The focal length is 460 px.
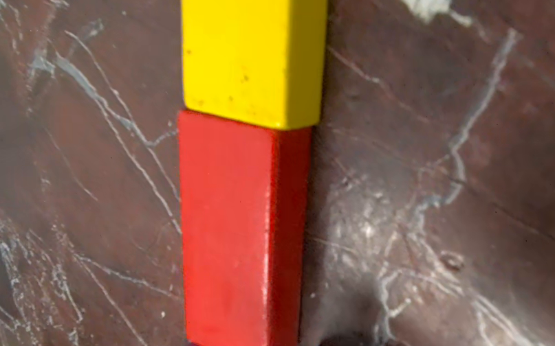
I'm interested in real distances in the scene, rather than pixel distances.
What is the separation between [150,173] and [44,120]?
5.6 cm

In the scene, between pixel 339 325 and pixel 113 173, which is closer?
pixel 339 325

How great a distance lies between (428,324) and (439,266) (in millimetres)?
14

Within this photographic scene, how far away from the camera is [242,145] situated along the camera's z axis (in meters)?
0.106

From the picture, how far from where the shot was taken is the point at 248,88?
4.00 inches

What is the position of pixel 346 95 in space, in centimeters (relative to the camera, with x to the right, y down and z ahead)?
(1.6, -1.6, 10.4)

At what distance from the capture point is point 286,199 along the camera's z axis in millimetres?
107

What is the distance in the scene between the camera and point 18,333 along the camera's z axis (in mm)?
240

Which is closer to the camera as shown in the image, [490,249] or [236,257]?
[490,249]

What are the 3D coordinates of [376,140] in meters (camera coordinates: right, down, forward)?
(0.022, -0.007, 0.101)

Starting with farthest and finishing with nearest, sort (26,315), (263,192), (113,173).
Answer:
(26,315) → (113,173) → (263,192)

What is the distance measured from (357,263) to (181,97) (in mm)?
66

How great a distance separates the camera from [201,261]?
0.121m

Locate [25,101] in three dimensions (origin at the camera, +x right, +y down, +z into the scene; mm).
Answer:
(-89, -23, 188)

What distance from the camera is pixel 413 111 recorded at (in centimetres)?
9.5

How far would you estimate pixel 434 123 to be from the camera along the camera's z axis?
0.303 ft

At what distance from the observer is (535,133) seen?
80 mm

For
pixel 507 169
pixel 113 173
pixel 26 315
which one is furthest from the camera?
pixel 26 315

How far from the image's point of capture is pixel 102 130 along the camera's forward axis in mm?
163

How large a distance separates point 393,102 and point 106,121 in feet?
0.331

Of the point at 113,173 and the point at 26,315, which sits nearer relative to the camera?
the point at 113,173

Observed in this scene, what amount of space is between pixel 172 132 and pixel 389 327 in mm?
80

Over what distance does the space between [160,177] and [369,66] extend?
0.078 metres
